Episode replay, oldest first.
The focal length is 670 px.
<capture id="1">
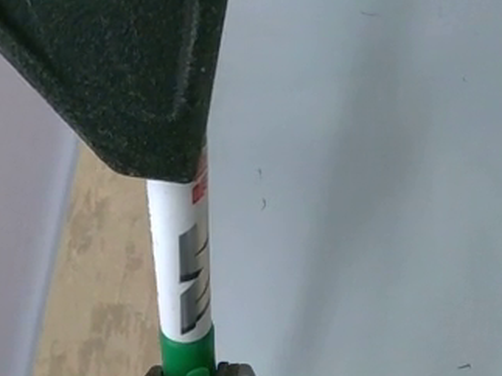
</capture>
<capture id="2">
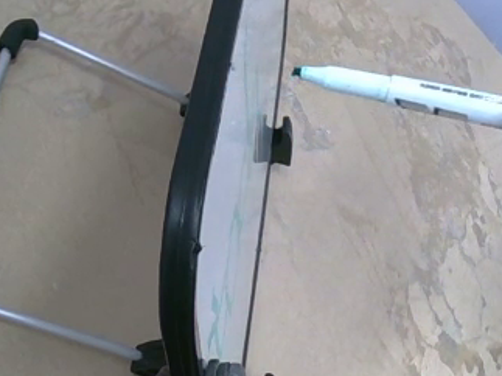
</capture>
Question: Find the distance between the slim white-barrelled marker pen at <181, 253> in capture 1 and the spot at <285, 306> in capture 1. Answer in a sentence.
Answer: The direct distance between the slim white-barrelled marker pen at <181, 253> in capture 1 and the spot at <285, 306> in capture 1 works out to 16.6 cm.

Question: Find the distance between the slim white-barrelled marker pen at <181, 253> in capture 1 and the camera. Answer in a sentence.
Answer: Looking through the camera, the slim white-barrelled marker pen at <181, 253> in capture 1 is about 11.7 cm away.

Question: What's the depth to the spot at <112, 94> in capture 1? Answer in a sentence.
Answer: Seen from the camera, the spot at <112, 94> in capture 1 lies at a depth of 8.9 cm.

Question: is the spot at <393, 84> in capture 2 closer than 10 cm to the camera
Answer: no

